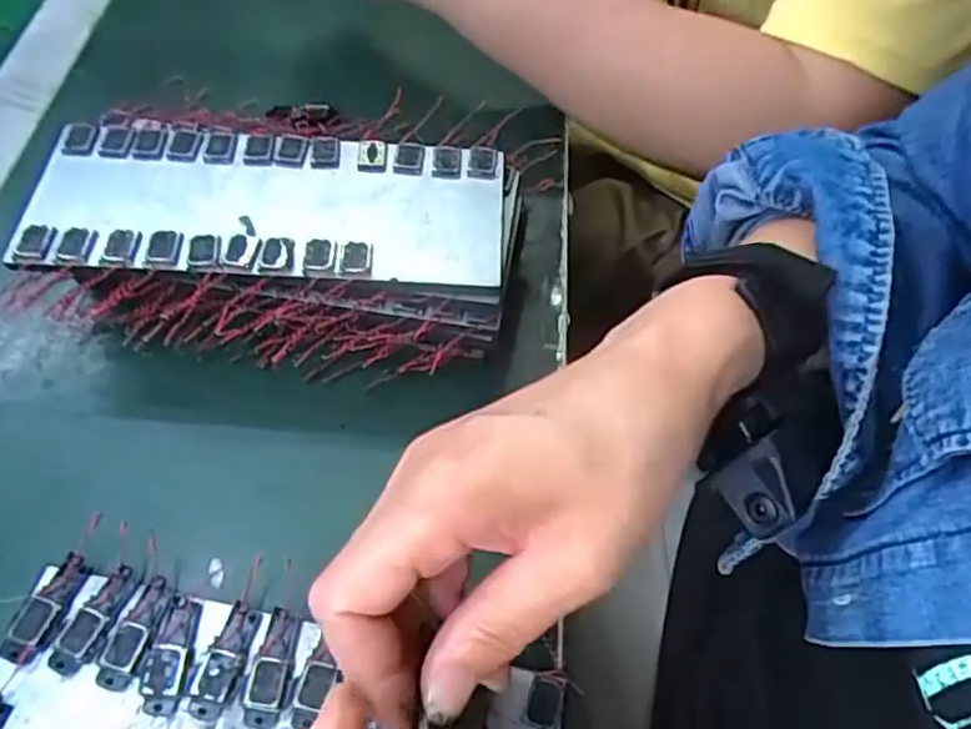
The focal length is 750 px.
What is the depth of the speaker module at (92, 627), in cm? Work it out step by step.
Edge pixels: (127, 565), (59, 674)
Actual size ≈ 4.7 cm
Size in the image = √((127 - 59)² + (674 - 565)²) = 128 px
Distance = focal length × actual size / size in the image = 750 × 4.7 / 128 = 27.5 cm
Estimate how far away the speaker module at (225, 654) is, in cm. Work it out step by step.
Edge pixels: (248, 606), (198, 720)
Actual size ≈ 4.5 cm
Size in the image = √((248 - 198)² + (720 - 606)²) = 124 px
Distance = focal length × actual size / size in the image = 750 × 4.5 / 124 = 27.2 cm
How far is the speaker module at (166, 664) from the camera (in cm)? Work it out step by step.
Edge pixels: (183, 597), (153, 716)
Actual size ≈ 4.4 cm
Size in the image = √((183 - 153)² + (716 - 597)²) = 123 px
Distance = focal length × actual size / size in the image = 750 × 4.4 / 123 = 26.8 cm
